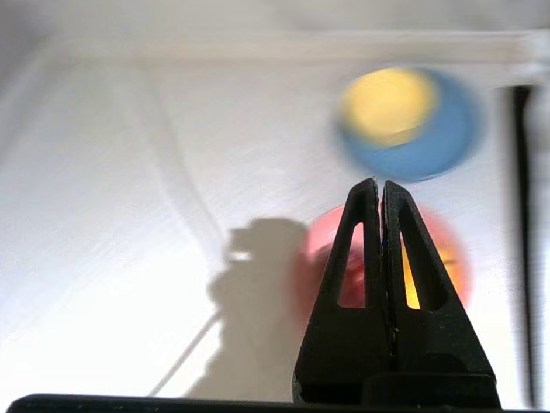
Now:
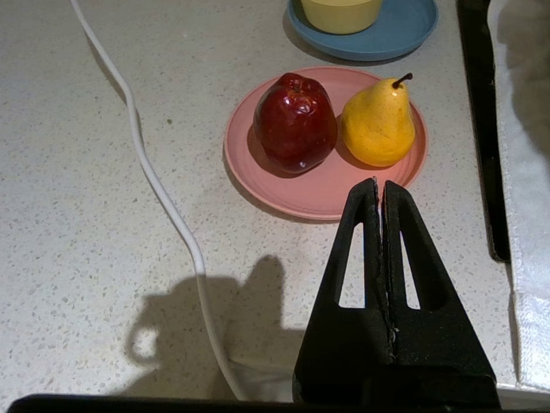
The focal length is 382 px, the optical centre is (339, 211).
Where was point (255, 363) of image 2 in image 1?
out of view
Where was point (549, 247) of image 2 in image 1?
out of view
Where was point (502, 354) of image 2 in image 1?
out of view
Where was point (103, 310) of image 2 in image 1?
out of view
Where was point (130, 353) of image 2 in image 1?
out of view
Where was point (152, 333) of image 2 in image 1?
out of view
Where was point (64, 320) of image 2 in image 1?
out of view
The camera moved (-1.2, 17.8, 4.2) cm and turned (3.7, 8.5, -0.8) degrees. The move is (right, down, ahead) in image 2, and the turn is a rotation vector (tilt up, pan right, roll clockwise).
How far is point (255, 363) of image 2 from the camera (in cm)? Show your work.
Same point in image 1: out of view, so can't triangulate
Depth by eye: about 28.6 cm
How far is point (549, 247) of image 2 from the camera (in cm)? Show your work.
Same point in image 1: out of view, so can't triangulate
Depth by eye: about 34.0 cm
